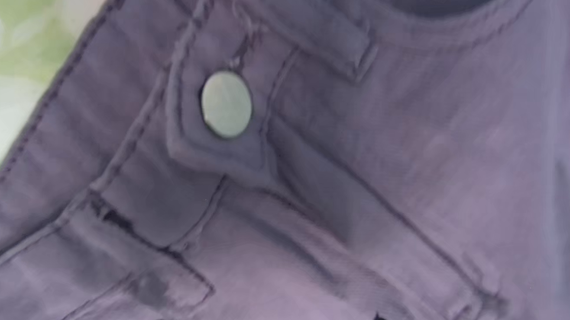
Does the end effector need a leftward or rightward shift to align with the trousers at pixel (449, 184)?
Right.
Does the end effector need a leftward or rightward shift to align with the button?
Left.
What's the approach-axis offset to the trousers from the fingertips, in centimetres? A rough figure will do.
5 cm.
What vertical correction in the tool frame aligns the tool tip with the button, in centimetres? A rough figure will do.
6 cm up.
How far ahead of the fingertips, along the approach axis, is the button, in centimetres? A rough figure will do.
4 cm.
